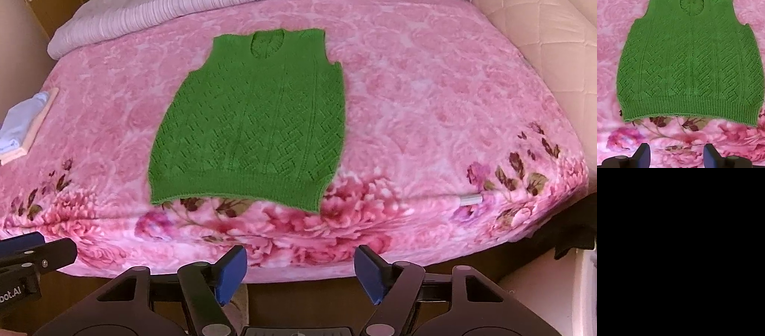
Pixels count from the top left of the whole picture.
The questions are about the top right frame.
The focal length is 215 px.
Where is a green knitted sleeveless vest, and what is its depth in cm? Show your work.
Pixel: (691, 60)
Endpoints: (620, 56), (762, 61)
Apparent span = sqrt((762 - 620)^2 + (61 - 56)^2) = 142 px
Physical span: about 40.8 cm
Depth = focal length * physical span / apparent span = 215 * 40.8 / 142 = 61.8 cm
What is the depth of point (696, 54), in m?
0.582
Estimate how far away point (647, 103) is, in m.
0.509
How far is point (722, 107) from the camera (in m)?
0.498
